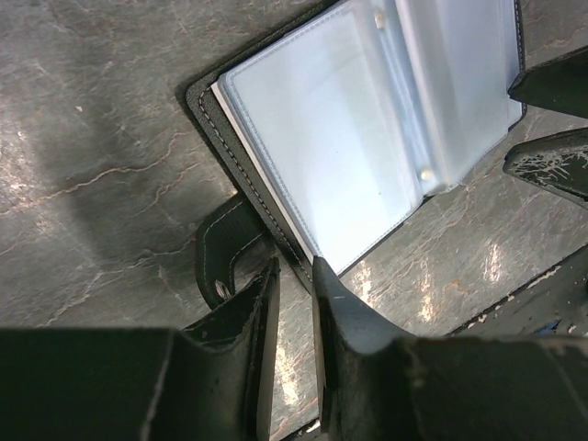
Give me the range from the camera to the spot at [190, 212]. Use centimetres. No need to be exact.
13 cm
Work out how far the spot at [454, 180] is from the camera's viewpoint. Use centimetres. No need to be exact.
18 cm
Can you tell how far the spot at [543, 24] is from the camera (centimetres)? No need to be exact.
19 cm
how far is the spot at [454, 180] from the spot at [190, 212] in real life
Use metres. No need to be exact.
0.13 m
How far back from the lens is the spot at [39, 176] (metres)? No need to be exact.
0.10 m
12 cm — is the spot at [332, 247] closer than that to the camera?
no
